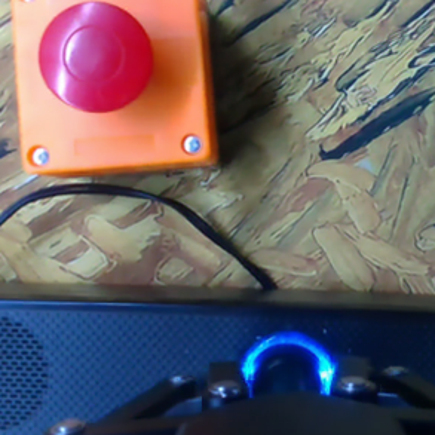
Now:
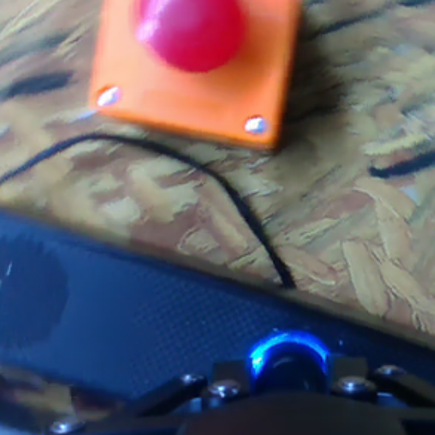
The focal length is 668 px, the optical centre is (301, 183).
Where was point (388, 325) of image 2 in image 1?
[377, 300]
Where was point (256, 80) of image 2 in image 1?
[178, 101]
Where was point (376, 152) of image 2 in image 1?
[322, 135]
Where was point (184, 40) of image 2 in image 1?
[96, 82]
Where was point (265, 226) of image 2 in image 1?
[233, 237]
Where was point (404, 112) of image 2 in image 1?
[339, 89]
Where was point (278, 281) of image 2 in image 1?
[258, 287]
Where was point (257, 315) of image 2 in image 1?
[245, 326]
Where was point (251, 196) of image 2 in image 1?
[214, 212]
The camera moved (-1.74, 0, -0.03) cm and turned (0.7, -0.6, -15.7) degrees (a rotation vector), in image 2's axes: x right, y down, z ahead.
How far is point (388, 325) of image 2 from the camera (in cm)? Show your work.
Same point in image 1: (377, 300)
Lens distortion: small
Corrected for the turn = (377, 300) rotated by (-0.7, 0.6, 15.7) degrees = (348, 326)
Disparity in x = 348 - 388 = -40 px
Pixels from centre = 348 - 301 = 47 px
Depth = (focal length * move right - pixels from centre * move ahead) / disparity = (668 * (-1.74) - 47 * (-0.03)) / (-40) = (-1162.32 - (-1.41)) / (-40) = -1160.91 / (-40) = 29.0 cm
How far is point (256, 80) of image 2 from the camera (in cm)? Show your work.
Same point in image 1: (178, 101)
Lens distortion: small
Corrected for the turn = (178, 101) rotated by (-0.7, 0.6, 15.7) degrees = (211, 80)
Disparity in x = 211 - 256 = -45 px
Pixels from centre = 211 - 301 = -90 px
Depth = (focal length * move right - pixels from centre * move ahead) / disparity = (668 * (-1.74) - (-90) * (-0.03)) / (-45) = (-1162.32 - 2.7) / (-45) = -1165.02 / (-45) = 25.9 cm
